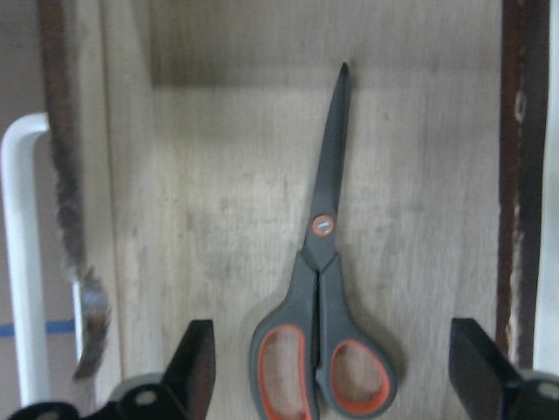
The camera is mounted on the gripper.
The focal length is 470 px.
What's the distance from my viewpoint to the spot at column 23, row 3?
A) 706 mm B) 1055 mm C) 317 mm D) 473 mm
Answer: C
I need the actual distance from the spot at column 492, row 217 to the spot at column 23, row 3, not the on-screen one.
A) 93 mm B) 174 mm C) 325 mm D) 607 mm
Answer: C
At what distance from the camera does the spot at column 492, row 217 appear?
A) 58 mm B) 119 mm C) 243 mm
Answer: C
Give me the direct distance from the spot at column 337, row 99 to the spot at column 507, row 365.
A) 66 mm B) 30 mm C) 144 mm D) 14 mm
Answer: C
How far from the camera would you say the spot at column 5, row 363 is?
A) 363 mm B) 192 mm
Answer: A
Depth check: which is nearer the camera, the spot at column 503, row 284 or the spot at column 507, row 365?
A) the spot at column 503, row 284 B) the spot at column 507, row 365
Answer: B
Find the depth of the spot at column 337, row 99.
A) 457 mm B) 655 mm C) 318 mm D) 222 mm
Answer: D
